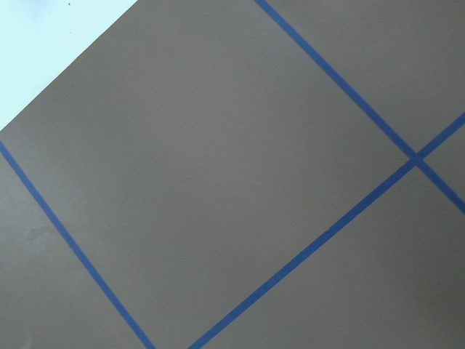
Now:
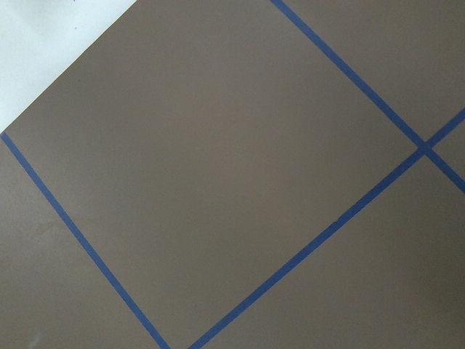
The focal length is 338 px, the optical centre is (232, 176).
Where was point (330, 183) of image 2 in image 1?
[322, 193]
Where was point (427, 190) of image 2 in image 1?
[418, 201]
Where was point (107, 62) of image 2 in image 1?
[101, 68]
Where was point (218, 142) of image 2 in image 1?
[211, 150]
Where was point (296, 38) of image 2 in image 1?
[289, 47]
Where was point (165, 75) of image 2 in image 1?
[159, 82]
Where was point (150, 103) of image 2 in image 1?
[143, 110]
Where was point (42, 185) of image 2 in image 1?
[34, 191]
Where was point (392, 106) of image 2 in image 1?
[384, 117]
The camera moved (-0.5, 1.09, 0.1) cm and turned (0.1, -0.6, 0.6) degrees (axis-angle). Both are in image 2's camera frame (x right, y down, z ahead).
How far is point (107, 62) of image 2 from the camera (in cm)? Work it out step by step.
In image 1: (101, 68)
Lens distortion: small
Without the rotation = (101, 68) rotated by (-0.1, 0.6, -0.6) degrees = (104, 70)
Shift in y = 70 - 62 = 8 px, too small to triangulate
Depth by eye: about 46.6 cm
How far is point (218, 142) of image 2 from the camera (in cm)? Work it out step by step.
In image 1: (211, 150)
Lens distortion: small
Without the rotation = (211, 150) rotated by (-0.1, 0.6, -0.6) degrees = (214, 151)
Shift in y = 151 - 142 = 9 px, too small to triangulate
Depth by eye: about 43.8 cm
